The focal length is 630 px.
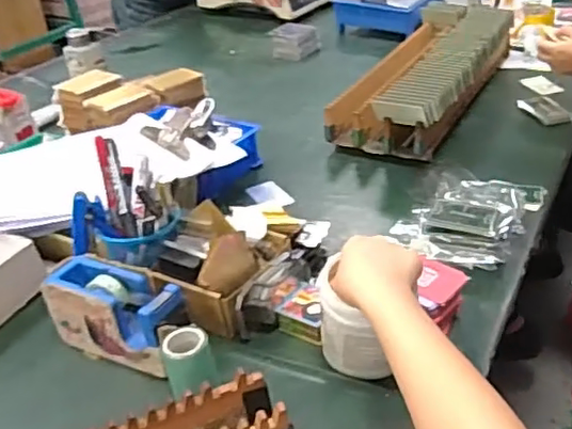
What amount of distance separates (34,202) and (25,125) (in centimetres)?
37.4

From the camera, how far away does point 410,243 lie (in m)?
0.769

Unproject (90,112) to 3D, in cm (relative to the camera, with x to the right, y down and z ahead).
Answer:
(-30.2, -16.3, 110.5)

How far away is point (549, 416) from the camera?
4.604 feet

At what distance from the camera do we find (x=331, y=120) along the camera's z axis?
3.325 feet

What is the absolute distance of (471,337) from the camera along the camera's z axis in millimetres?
663

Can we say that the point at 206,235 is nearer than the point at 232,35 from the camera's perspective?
Yes

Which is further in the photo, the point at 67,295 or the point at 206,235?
the point at 206,235

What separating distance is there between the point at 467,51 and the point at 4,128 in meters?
0.778

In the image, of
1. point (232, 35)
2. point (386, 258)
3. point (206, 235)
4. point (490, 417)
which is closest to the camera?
point (490, 417)

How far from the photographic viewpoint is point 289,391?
1.882 ft

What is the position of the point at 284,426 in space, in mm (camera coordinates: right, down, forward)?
(1, 161, 482)

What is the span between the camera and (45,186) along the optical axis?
34.70 inches

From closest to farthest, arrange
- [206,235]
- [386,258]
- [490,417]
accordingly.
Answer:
1. [490,417]
2. [386,258]
3. [206,235]

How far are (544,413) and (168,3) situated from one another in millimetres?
1468

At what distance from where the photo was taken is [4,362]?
2.235ft

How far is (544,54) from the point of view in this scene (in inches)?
41.68

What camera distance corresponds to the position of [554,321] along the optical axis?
5.148 ft

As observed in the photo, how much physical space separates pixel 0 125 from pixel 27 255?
0.480 metres

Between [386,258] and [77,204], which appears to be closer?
[386,258]

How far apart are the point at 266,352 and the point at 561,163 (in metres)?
0.599

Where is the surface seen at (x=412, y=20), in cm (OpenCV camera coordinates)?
(30.5, -46.1, 147.5)

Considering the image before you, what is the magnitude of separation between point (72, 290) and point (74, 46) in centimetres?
78.9
